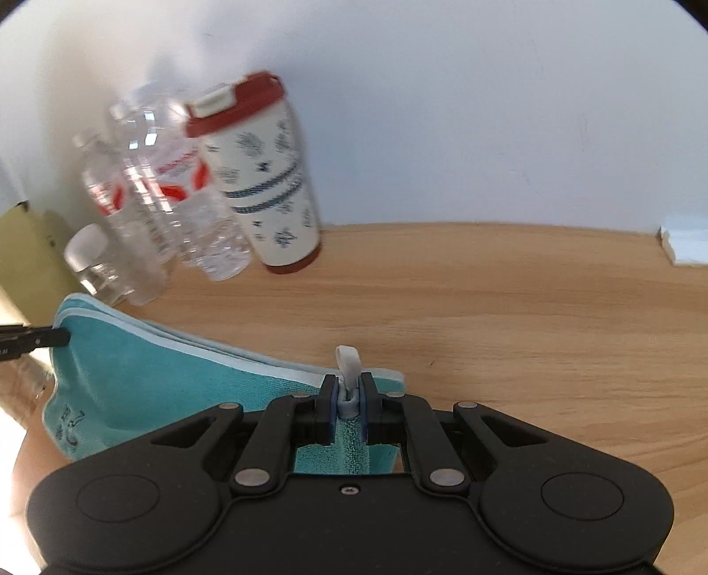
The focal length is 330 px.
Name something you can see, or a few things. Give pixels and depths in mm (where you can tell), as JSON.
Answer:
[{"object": "red-lidded cup", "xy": [266, 177], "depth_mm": 247}, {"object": "towel", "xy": [159, 380]}]

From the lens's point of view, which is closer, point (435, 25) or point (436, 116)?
point (435, 25)

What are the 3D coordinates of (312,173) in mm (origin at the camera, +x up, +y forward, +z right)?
(133, 324, -34)

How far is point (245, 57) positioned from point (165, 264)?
11.61 inches

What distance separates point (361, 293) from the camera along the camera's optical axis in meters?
0.298

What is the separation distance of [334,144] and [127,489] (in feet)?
1.029

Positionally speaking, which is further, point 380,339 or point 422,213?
point 422,213

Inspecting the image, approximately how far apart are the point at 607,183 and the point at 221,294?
42.0 cm

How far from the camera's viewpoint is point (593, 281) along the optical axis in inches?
9.43

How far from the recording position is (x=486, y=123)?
0.783 ft

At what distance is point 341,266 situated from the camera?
1.074 feet

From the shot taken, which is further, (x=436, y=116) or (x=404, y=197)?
(x=404, y=197)

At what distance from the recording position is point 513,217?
0.987 feet

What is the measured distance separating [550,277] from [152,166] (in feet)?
1.205

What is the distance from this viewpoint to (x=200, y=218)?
296 mm

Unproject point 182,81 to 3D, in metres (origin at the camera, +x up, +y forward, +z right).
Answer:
(0.231, 0.260, -0.170)

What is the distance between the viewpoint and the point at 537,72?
0.186 m

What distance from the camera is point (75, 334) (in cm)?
24.4
